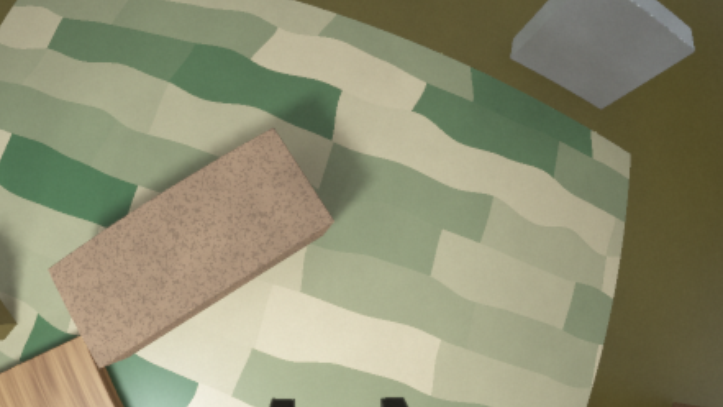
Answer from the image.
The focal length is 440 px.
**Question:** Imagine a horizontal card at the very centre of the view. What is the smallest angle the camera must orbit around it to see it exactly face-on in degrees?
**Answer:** 18 degrees.

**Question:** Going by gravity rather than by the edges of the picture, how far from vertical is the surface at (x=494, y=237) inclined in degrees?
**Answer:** 90 degrees.

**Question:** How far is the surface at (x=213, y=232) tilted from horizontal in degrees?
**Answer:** 0 degrees.

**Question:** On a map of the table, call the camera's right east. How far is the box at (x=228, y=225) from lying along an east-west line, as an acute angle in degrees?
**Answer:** 34 degrees.

